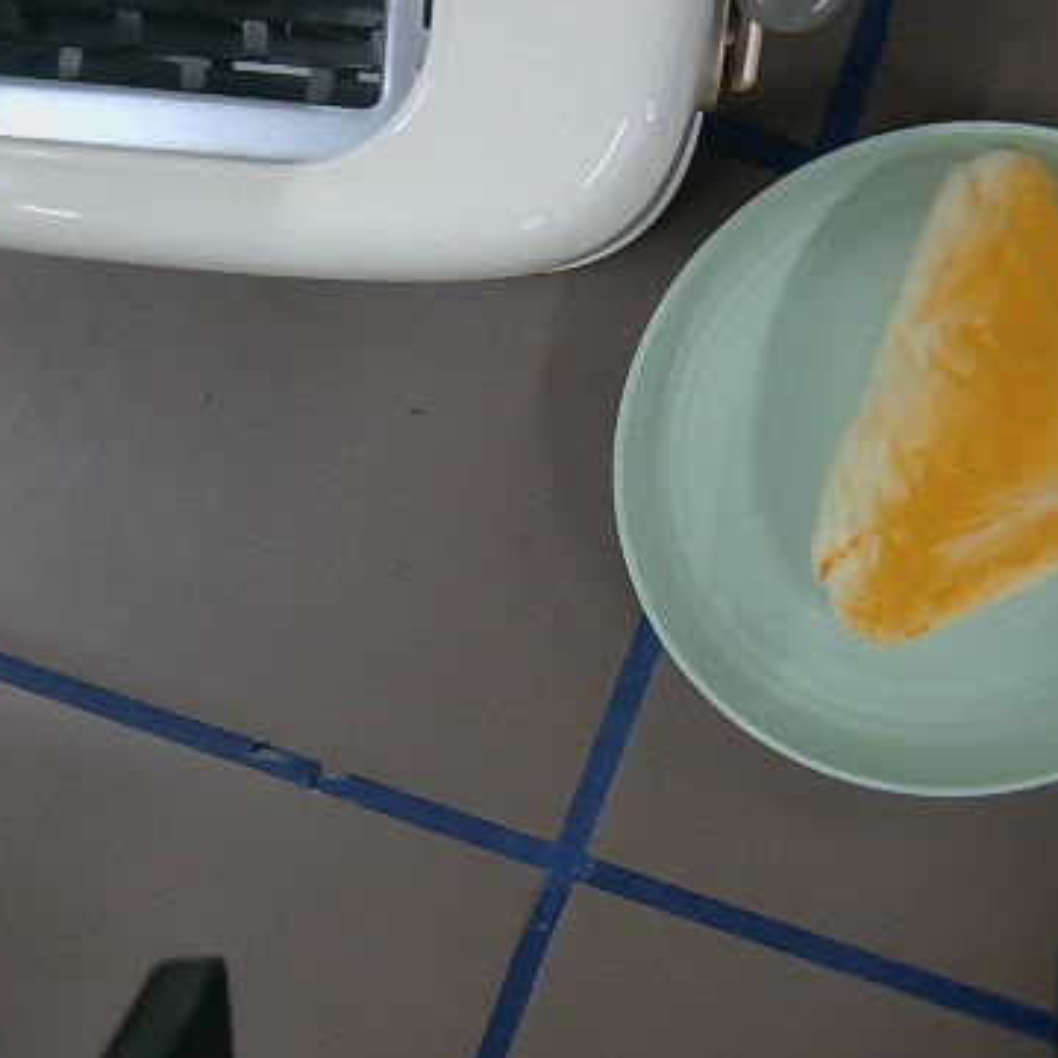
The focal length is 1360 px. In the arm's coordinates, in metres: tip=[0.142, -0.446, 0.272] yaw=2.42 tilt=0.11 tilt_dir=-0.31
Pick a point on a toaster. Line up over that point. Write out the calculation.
Toaster: pixel (177, 48)
Where the gripper would land: (658, 567)
Offset right in the picture ≈ -0.100 m
Offset up in the picture ≈ 0.135 m
Picture right, in the arm's axes = (cos(yaw), sin(yaw)) = (cos(2.42), sin(2.42)) = (-0.751, 0.661)
Picture up, in the arm's axes = (-sin(yaw), cos(yaw)) = (-0.661, -0.751)
Move = offset right * picture right + offset up * picture up = -0.100 * (-0.751, 0.661) + 0.135 * (-0.661, -0.751) = (-0.014, -0.167) m
New position = tip + move = (0.142, -0.446) + (-0.014, -0.167) = (0.128, -0.613) m
Length of the move = sqrt((-0.014)^2 + (-0.167)^2) = 0.168 m
Lined up before moving (within 0.02 m)? 0.168 >= 0.02, so no
